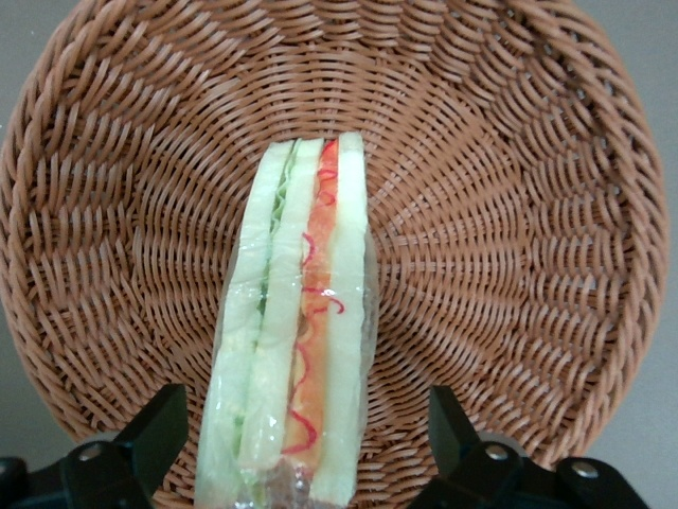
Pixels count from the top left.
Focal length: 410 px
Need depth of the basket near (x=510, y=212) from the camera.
0.211 m

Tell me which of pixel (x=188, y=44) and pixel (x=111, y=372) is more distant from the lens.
Pixel (x=111, y=372)

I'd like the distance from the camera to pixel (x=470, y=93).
0.202 m

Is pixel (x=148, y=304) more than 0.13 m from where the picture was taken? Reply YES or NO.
YES

